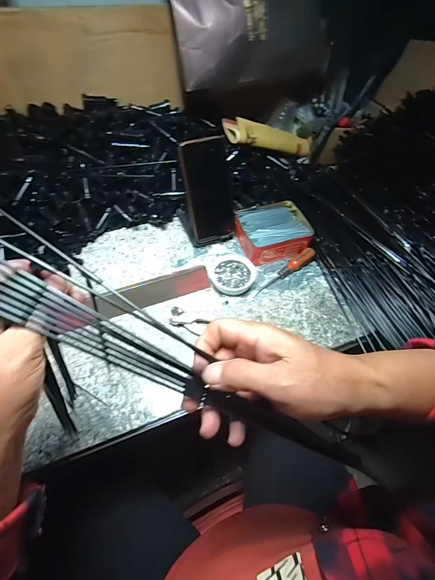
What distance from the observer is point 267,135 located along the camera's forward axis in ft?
2.14

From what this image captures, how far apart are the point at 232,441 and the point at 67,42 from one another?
68.6 centimetres

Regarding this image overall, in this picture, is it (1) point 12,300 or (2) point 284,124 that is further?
(2) point 284,124

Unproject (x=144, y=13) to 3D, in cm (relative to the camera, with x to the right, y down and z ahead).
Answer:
(-13.3, -50.7, 53.8)

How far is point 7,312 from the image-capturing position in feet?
0.65

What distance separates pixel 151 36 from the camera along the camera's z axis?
1.861 feet

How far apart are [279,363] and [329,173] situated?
57.1 centimetres

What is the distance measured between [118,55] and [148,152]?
190 mm

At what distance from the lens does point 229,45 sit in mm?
518

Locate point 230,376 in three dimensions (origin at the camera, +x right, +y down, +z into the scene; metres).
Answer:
(0.009, 0.059, 0.211)

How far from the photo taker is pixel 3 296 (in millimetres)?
202

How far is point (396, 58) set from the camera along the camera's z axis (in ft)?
2.22

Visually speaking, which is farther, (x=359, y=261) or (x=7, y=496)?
(x=359, y=261)

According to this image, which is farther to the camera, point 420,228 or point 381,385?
point 420,228

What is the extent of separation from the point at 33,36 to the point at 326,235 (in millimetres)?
618

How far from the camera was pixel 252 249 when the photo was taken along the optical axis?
0.52 meters

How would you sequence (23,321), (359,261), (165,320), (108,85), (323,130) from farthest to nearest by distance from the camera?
(323,130)
(108,85)
(359,261)
(165,320)
(23,321)

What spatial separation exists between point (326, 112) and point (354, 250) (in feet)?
1.22

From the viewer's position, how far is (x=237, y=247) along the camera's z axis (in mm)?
567

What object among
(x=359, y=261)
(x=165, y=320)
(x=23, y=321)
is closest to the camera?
(x=23, y=321)

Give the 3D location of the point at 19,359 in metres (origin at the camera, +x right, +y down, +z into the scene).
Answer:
(-0.117, 0.041, 0.189)

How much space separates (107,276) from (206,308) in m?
0.18

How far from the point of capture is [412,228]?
1.686 feet
